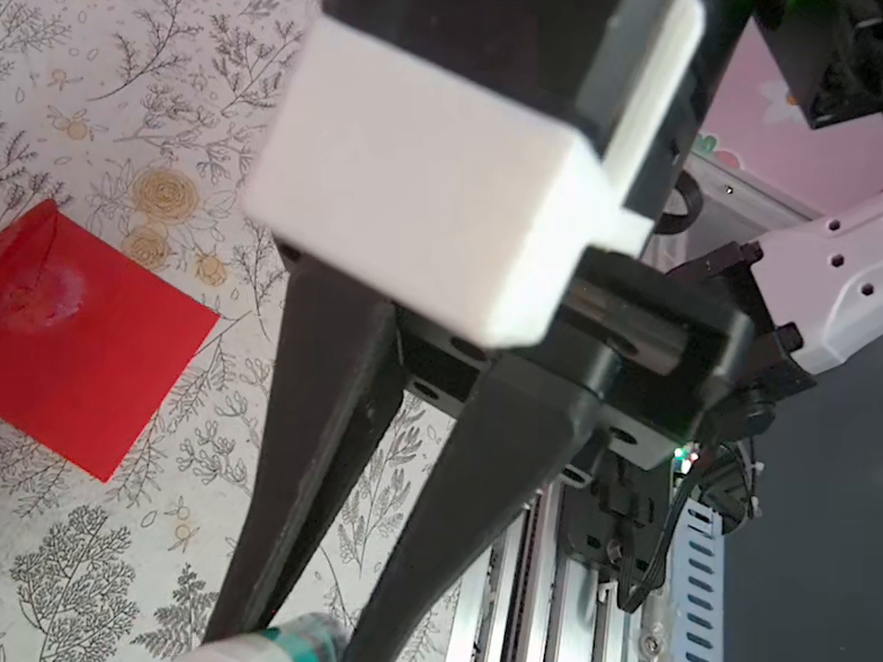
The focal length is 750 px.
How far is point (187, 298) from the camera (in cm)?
43.0
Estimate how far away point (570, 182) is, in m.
0.068
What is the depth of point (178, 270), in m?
0.438
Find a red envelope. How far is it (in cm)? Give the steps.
Pixel: (51, 327)
Endpoints: (2, 417), (115, 250)
Span in pixels = √((115 - 2)² + (417 - 250)²) = 202 px
Physical span ≈ 10.1 cm
Distance = focal length × physical span / span in pixels = 750 × 10.1 / 202 = 37.5 cm
